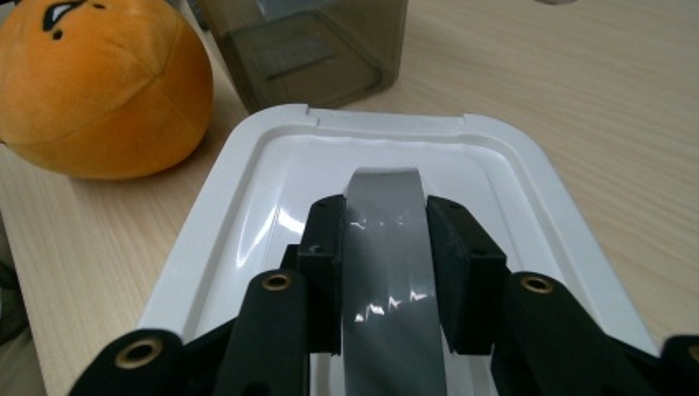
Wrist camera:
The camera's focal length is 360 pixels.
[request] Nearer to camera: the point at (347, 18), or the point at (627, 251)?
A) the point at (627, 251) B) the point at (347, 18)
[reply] A
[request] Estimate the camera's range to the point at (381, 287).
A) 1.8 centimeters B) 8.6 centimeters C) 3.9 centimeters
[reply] B
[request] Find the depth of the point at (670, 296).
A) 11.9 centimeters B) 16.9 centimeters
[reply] B
